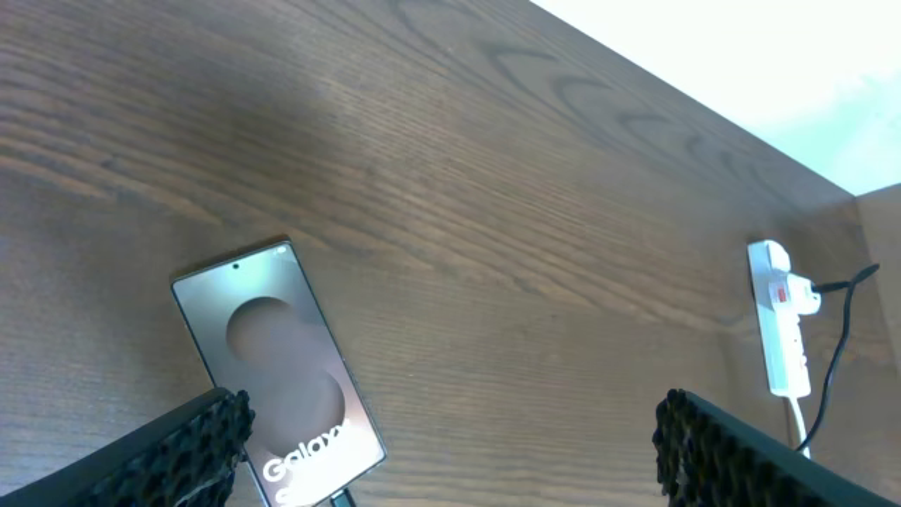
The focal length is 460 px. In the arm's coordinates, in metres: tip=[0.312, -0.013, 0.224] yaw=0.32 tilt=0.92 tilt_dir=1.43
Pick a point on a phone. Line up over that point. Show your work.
Phone: at (263, 340)
Spot straight below the gripper: (263, 411)
Offset right in the image ≈ -0.007 m
Offset up in the image ≈ 0.042 m
Image right, in the arm's axes = (cos(yaw), sin(yaw)) = (cos(0.32), sin(0.32)) = (0.949, 0.315)
Image up, in the arm's axes = (-sin(yaw), cos(yaw)) = (-0.315, 0.949)
Move = offset right * image right + offset up * image up = -0.007 * (0.949, 0.315) + 0.042 * (-0.315, 0.949) = (-0.020, 0.038) m
Goal = tip + move = (0.312, -0.013) + (-0.020, 0.038) = (0.292, 0.025) m
Distance to move = sqrt((-0.020)^2 + 0.038^2) = 0.043 m
Lined up before the move (within 0.02 m)? 0.043 >= 0.02, so no
